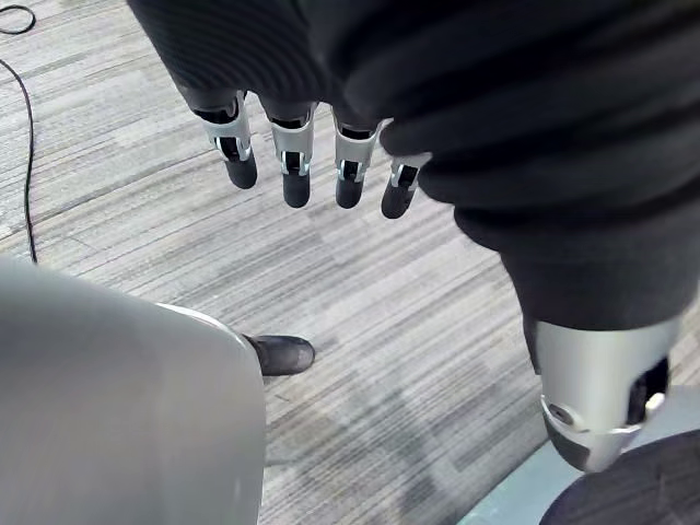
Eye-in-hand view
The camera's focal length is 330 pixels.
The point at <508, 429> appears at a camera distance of 0.571 meters.
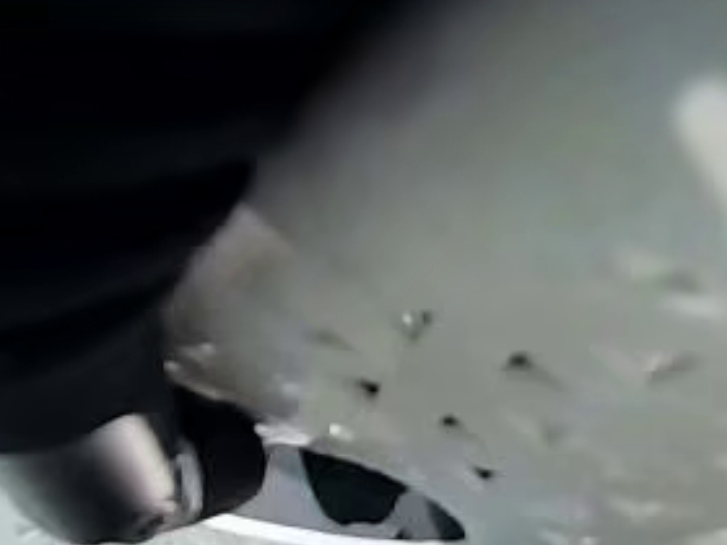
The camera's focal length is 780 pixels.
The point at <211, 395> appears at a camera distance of 0.122 meters.
